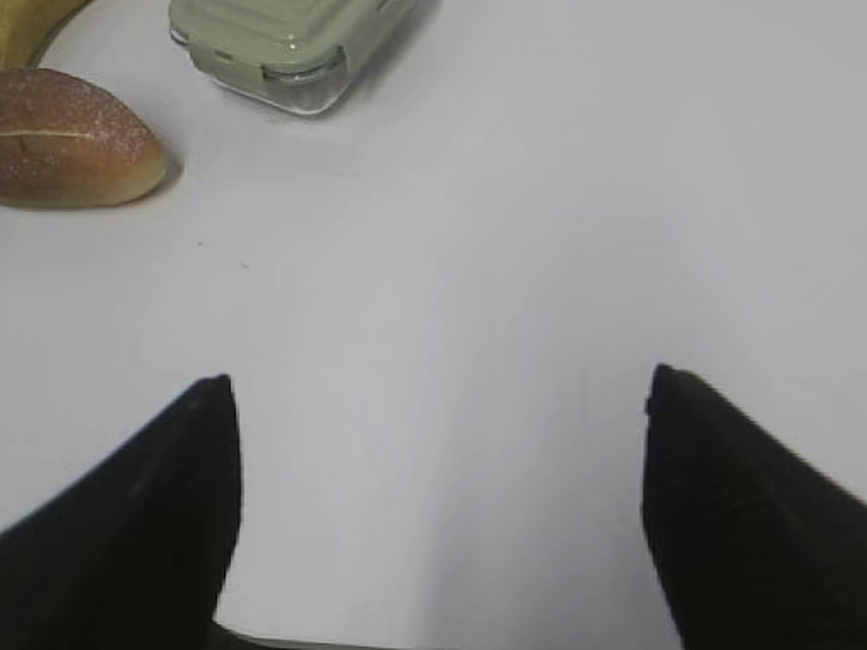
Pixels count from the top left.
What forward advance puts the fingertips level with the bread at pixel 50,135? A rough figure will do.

About 0.29 meters

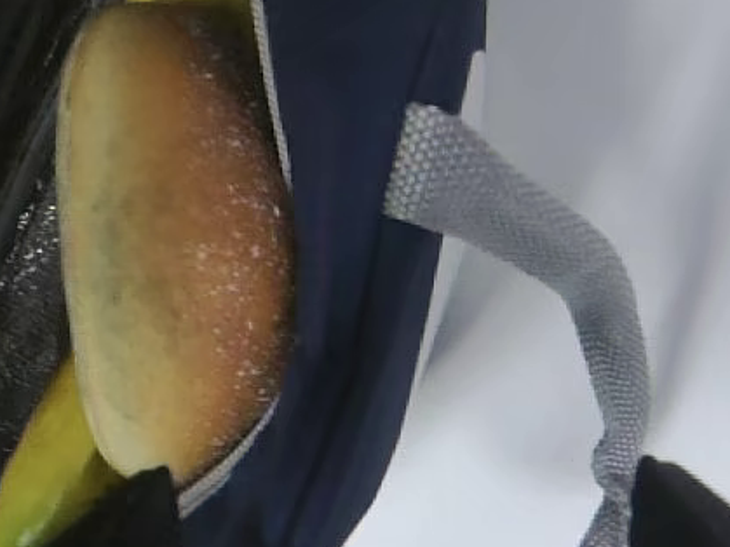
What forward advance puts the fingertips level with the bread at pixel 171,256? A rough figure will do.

About 0.06 meters

